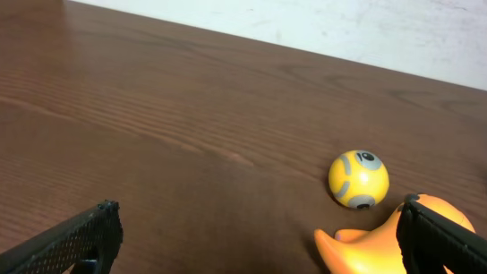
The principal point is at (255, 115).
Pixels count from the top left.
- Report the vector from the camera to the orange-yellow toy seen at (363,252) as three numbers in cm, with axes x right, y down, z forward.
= [7.6, 9.7, 20.2]
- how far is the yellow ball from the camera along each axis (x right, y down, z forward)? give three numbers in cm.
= [9.6, 5.4, 27.3]
